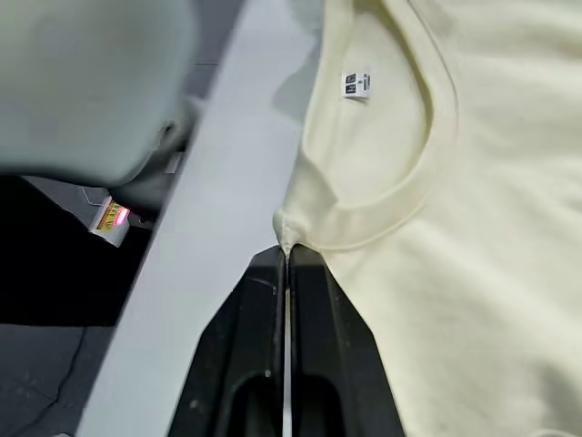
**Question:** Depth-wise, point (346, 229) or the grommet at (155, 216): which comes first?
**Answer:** Can't see any grommet.

**Question:** Depth reading at the small label at (355, 84)? I need it in inches.
**Answer:** 6.2

**Question:** What's farther from the viewpoint: point (490, 161) or point (208, 247)?
**Answer:** point (208, 247)

**Question:** Which sits further from the lens, point (247, 24) or point (196, 167)?
**Answer:** point (247, 24)

